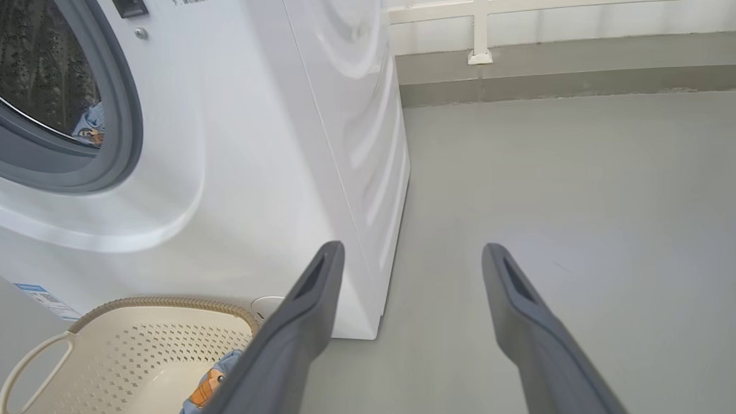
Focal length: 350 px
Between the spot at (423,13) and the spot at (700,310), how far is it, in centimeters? 73.0 centimeters
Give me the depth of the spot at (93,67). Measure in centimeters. 26.5 centimeters
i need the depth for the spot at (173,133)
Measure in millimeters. 290 millimeters
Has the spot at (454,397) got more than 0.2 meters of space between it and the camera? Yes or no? yes
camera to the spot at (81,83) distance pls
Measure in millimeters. 508 millimeters
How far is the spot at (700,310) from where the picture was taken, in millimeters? 374 millimeters
